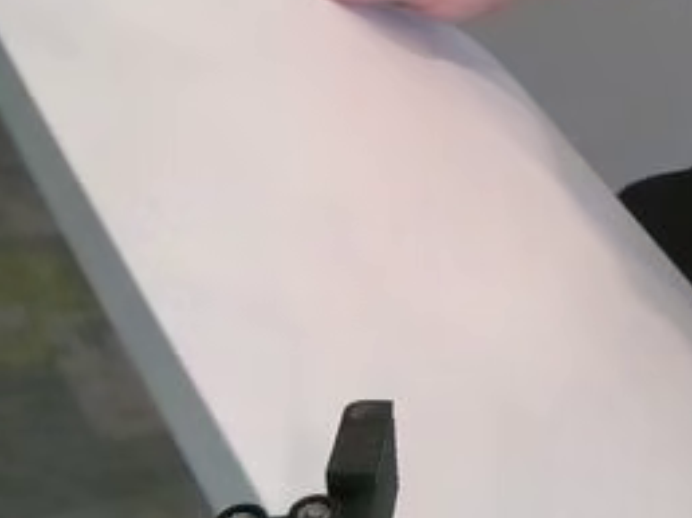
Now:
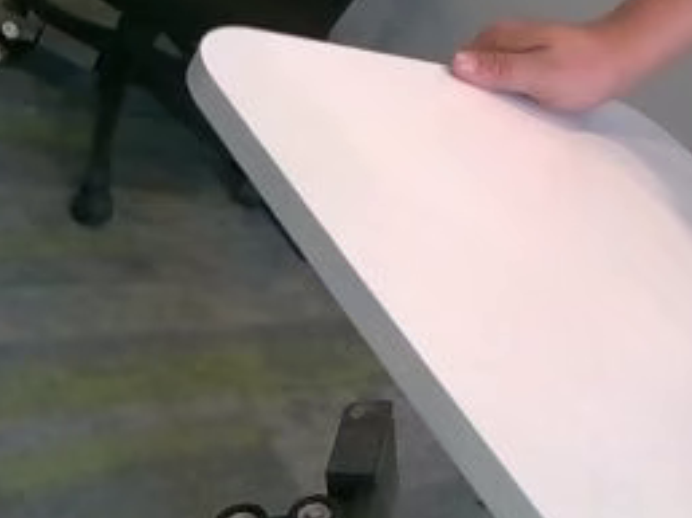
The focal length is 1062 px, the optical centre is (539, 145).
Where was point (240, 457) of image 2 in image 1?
[18, 376]
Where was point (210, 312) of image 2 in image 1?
[4, 217]
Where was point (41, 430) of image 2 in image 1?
out of view
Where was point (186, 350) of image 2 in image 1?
out of view
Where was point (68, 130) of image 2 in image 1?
out of view
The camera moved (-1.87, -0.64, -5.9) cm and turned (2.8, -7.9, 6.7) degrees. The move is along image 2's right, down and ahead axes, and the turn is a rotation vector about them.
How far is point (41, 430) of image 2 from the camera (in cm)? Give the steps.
Match in image 1: out of view, so can't triangulate
Depth: about 127.7 cm
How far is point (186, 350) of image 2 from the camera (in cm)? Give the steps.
Match in image 1: out of view, so can't triangulate
Depth: about 153.7 cm
